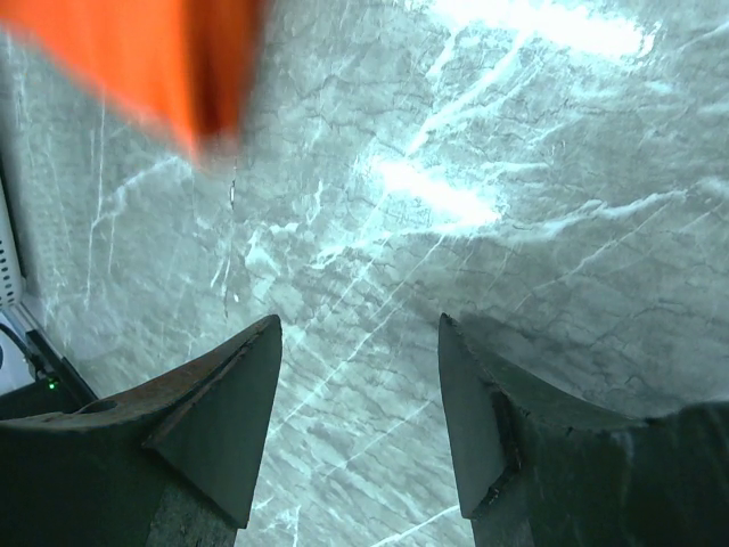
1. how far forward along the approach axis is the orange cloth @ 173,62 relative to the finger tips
0.106m.
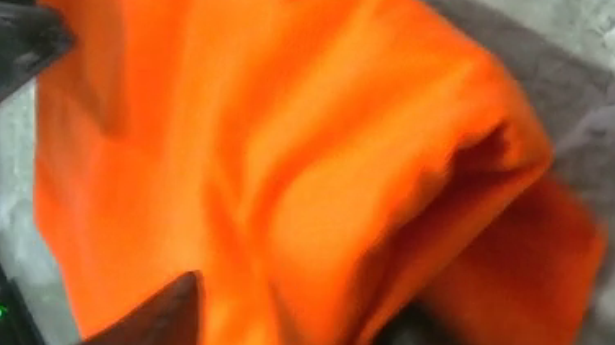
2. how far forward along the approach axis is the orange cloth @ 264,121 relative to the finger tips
0.021m.
